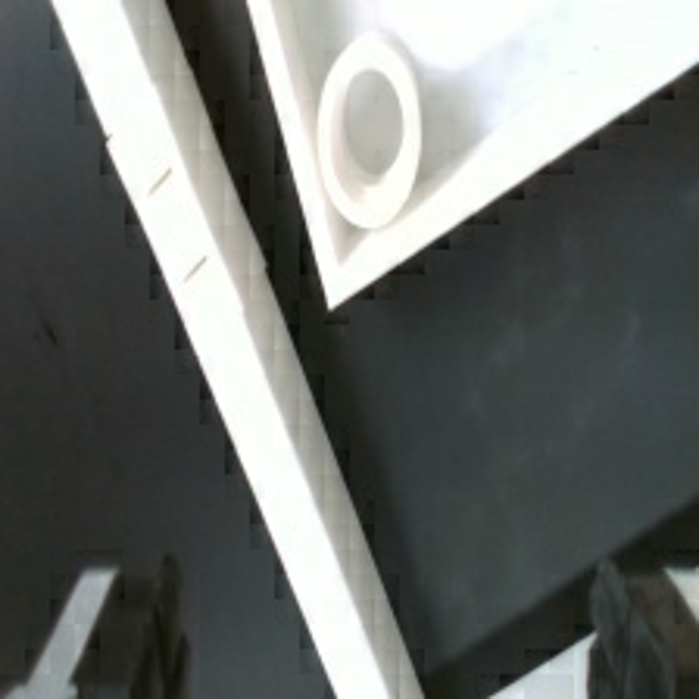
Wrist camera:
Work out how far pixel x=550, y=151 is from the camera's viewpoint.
5.8 inches
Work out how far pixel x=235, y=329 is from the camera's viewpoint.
6.8 inches
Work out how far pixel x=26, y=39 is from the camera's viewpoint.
7.3 inches
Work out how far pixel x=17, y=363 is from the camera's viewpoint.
8.6 inches
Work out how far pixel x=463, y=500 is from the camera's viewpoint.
8.3 inches
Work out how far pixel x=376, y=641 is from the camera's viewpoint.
7.9 inches
